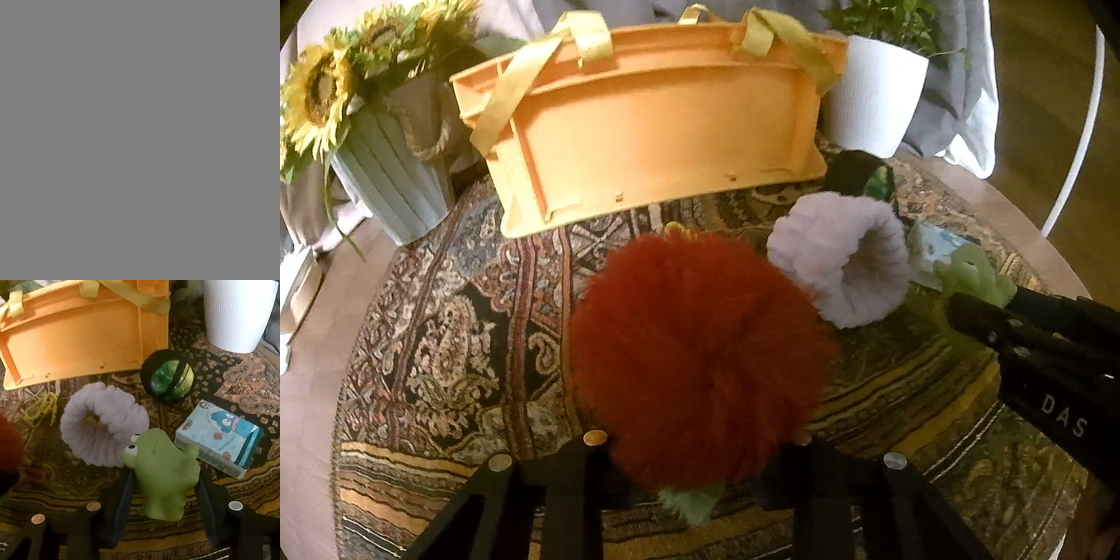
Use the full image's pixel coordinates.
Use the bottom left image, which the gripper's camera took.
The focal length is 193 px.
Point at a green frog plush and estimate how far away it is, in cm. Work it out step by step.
Location: (164, 470)
Opposite edges: (122, 459), (190, 489)
Size in the image = √((190 − 122)² + (489 − 459)²) = 74 px
Real size ≈ 4.2 cm
Distance = focal length × real size / size in the image = 193 × 4.2 / 74 = 11.0 cm
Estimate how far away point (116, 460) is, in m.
0.164
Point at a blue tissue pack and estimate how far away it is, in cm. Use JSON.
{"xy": [219, 438], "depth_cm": 16.2}
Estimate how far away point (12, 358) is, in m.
0.224
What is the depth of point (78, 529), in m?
0.058
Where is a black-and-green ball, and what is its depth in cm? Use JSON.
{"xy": [169, 376], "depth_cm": 19.7}
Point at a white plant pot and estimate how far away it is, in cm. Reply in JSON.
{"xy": [237, 311], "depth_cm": 26.7}
